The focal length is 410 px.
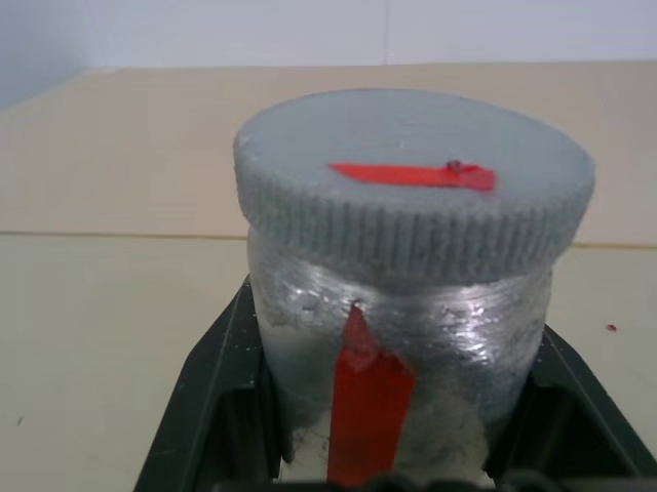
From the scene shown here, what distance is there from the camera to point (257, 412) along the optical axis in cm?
6.1

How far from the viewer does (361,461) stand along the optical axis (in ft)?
0.198

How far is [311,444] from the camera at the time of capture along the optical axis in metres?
0.064

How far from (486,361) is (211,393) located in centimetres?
3.9

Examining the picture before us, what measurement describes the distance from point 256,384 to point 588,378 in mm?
52

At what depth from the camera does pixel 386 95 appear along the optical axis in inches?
2.90

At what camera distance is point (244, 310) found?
7.2 cm

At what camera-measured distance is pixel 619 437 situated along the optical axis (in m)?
0.056

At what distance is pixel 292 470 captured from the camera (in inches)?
2.73

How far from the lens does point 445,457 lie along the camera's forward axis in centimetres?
6.1

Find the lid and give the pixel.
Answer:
(415,190)

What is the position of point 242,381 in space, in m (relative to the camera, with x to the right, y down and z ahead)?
(-0.013, 0.020, 0.059)

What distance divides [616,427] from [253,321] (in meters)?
0.057

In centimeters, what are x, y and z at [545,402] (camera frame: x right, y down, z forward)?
(3.3, 2.4, 6.1)

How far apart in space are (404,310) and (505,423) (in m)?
0.029
